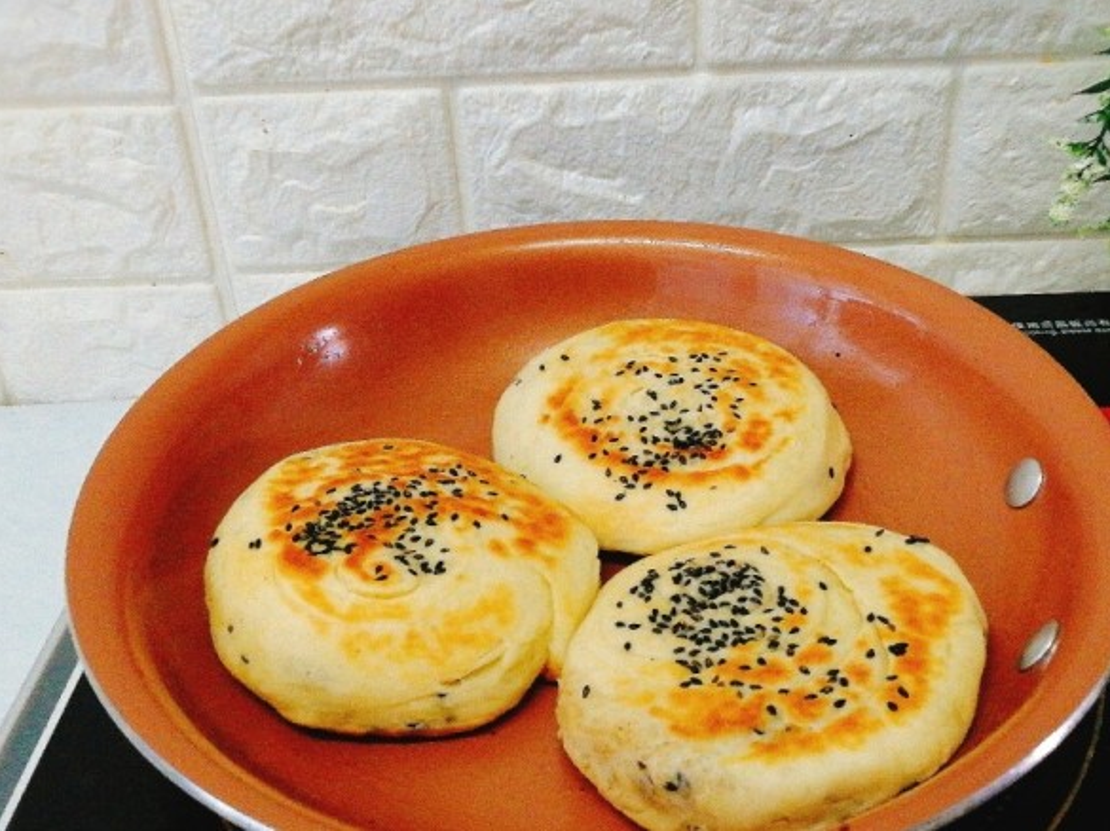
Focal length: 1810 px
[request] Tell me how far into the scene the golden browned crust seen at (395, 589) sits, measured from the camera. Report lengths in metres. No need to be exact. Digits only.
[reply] 0.44
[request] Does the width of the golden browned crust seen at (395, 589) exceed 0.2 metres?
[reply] no
